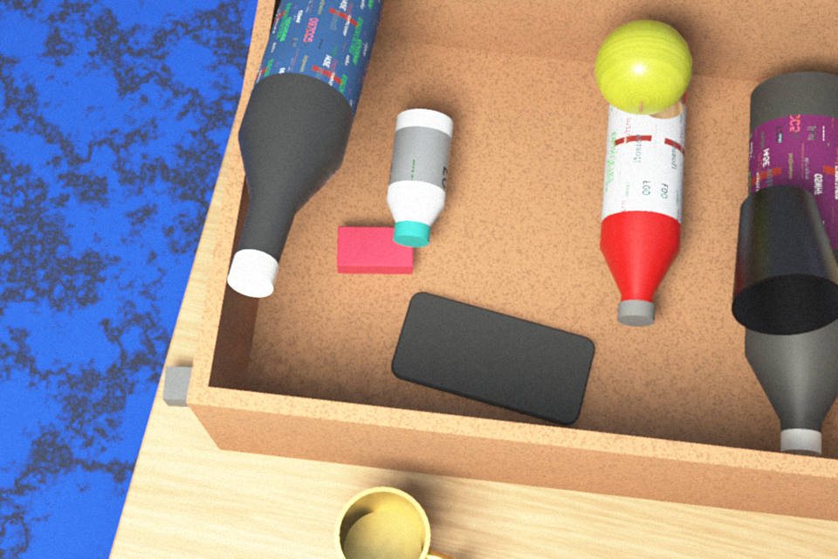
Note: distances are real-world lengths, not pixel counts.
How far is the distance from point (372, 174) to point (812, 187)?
36.6 centimetres

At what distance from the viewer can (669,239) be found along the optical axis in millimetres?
952

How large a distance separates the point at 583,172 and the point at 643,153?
7.7 centimetres

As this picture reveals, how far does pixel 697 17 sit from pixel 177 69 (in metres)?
1.316

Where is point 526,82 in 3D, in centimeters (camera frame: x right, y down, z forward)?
(9.7, -17.7, 106.2)

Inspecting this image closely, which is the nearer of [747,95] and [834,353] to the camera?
[834,353]

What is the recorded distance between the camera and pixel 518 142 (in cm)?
104.2

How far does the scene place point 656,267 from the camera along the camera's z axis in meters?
0.952

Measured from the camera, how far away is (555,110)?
1.054 m

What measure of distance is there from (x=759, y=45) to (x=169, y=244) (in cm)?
122.8

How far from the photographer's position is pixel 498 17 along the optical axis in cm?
101.5

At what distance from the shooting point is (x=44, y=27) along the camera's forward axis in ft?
6.975

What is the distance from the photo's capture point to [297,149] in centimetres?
79.4

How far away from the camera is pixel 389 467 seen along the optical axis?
940mm

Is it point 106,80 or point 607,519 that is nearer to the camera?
point 607,519

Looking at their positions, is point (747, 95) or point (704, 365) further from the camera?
point (747, 95)

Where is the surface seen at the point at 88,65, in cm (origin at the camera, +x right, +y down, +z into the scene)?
(-59.0, -38.1, 210.4)
